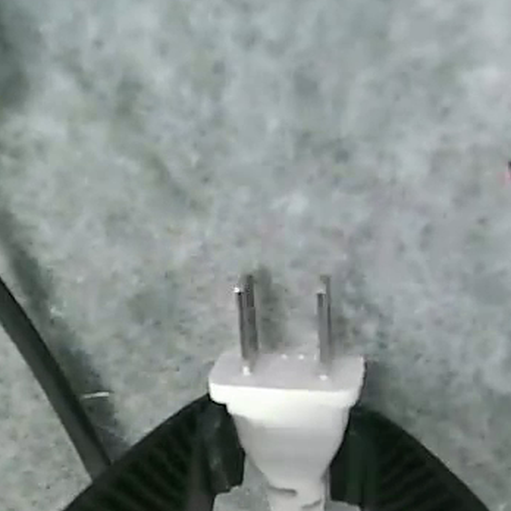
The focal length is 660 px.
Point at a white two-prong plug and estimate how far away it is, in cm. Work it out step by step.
Pixel: (290, 398)
Endpoints: (210, 386), (345, 421)
Size in the image = √((345 − 210)² + (421 − 386)²) = 139 px
Real size ≈ 2.4 cm
Distance from the camera = focal length × real size ÷ size in the image = 660 × 2.4 ÷ 139 = 11.4 cm
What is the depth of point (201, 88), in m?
0.10
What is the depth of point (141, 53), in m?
0.10
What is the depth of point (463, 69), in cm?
9.4
